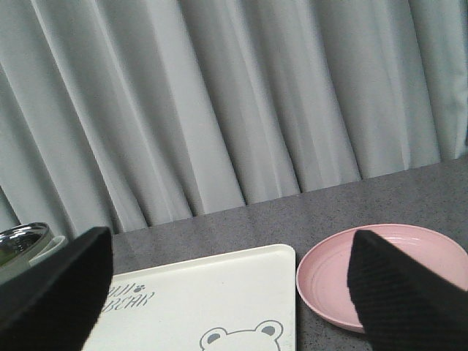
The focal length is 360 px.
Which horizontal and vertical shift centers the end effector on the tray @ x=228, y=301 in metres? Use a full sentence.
You point straight at the tray @ x=228, y=301 after moving 0.003m to the left and 0.289m down.

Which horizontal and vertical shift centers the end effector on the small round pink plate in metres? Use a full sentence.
You point straight at the small round pink plate after moving 0.126m to the right and 0.243m down.

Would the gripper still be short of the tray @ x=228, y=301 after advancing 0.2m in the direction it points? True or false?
true

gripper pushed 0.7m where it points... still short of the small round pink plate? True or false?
false

